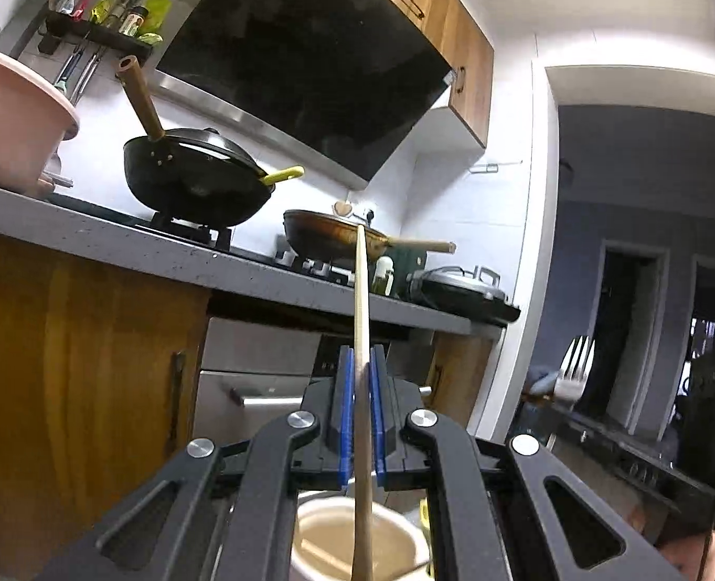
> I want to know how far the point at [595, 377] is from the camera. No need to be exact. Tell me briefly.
From the lens, the point at [595, 377] is about 10 feet away.
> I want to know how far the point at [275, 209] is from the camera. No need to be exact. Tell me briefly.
From the lens, the point at [275, 209] is about 3 feet away.
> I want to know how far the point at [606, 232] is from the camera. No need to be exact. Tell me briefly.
From the lens, the point at [606, 232] is about 9 feet away.
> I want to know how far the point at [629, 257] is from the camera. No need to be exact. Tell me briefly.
From the lens, the point at [629, 257] is about 9 feet away.
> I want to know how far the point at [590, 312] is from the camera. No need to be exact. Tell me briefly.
From the lens, the point at [590, 312] is about 9 feet away.
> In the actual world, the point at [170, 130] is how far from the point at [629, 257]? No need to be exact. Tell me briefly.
The point at [629, 257] lies at a distance from the point at [170, 130] of about 14 feet.
